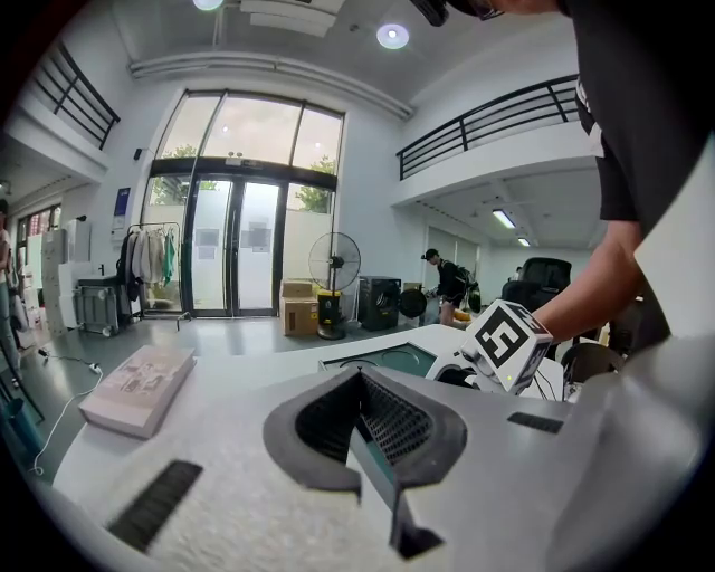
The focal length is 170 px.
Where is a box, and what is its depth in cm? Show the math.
Position in the image: (298, 313)
Edges: (280, 316), (317, 316)
Span in the image = 317 - 280 = 37 px
Physical span ≈ 52.0 cm
Distance from the camera = focal length × physical span / span in the image = 170 × 52.0 / 37 = 238.9 cm
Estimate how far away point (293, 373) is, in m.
0.375
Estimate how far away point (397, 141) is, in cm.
329.2
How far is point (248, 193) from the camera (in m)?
2.392
